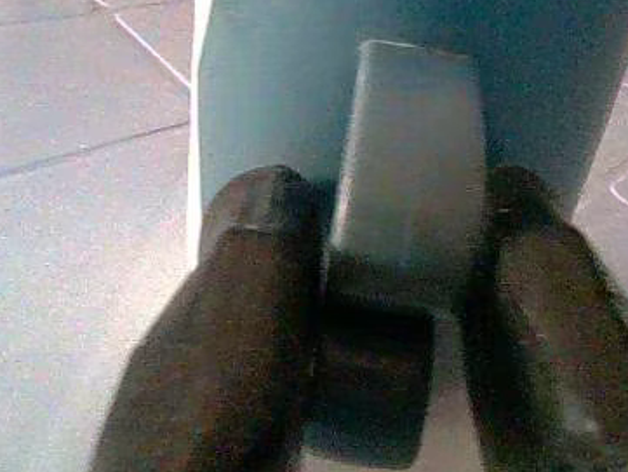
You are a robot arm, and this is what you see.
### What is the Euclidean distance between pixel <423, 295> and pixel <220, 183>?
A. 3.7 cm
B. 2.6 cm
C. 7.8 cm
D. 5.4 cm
D

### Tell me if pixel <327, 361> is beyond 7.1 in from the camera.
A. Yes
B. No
B

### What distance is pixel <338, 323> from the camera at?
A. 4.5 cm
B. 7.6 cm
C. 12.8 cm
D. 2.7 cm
B

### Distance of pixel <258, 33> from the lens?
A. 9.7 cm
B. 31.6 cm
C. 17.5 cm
A

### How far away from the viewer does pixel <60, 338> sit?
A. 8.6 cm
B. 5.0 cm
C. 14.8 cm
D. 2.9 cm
C

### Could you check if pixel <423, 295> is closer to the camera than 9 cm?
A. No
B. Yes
B

